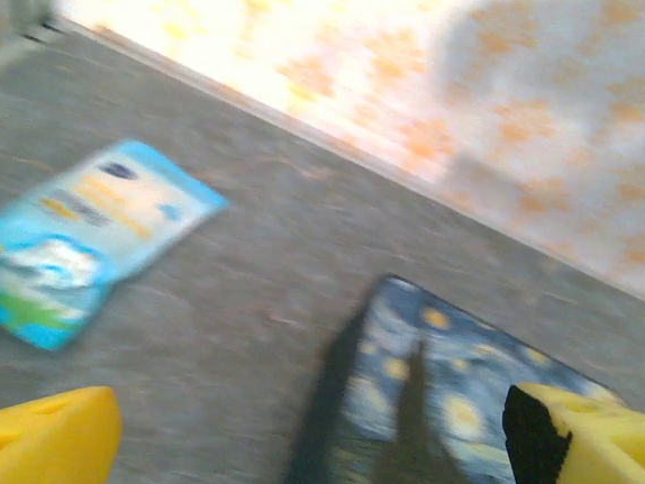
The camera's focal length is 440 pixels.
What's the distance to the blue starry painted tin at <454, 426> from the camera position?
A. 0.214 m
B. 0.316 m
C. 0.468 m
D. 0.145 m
A. 0.214 m
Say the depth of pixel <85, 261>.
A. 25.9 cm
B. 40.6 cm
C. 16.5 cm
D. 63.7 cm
A. 25.9 cm
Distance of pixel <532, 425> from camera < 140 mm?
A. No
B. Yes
B. Yes
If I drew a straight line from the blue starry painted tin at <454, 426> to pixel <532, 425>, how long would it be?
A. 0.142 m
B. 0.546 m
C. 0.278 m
A. 0.142 m
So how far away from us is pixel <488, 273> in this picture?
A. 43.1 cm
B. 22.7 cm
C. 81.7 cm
A. 43.1 cm
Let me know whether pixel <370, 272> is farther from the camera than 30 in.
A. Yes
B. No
B. No
